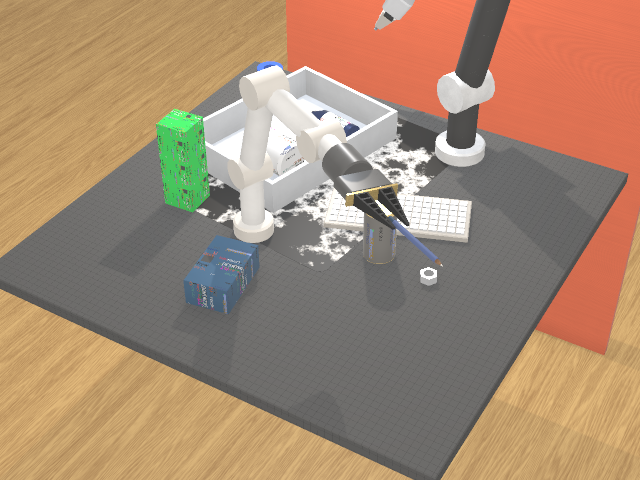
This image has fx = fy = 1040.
Seen from the camera, which is farther off, the keyboard at (418,212) or the spot at (274,50)?
(A) the spot at (274,50)
(B) the keyboard at (418,212)
Answer:
A
Seen from the camera, which is farther off, the spot at (519,437) or the spot at (307,180)?
(A) the spot at (519,437)
(B) the spot at (307,180)
Answer:
A
Seen from the camera, which is farther off, the nut at (429,273) or the spot at (145,87)?
(A) the nut at (429,273)
(B) the spot at (145,87)
Answer:
B
Looking at this photo, what's the depth of the box at (221,274)?
(A) 1.98 meters
(B) 3.99 meters
Answer:
A
distance from the keyboard at (418,212) to the spot at (274,50)?
(A) 2.22 meters
(B) 1.22 meters
Answer:
A
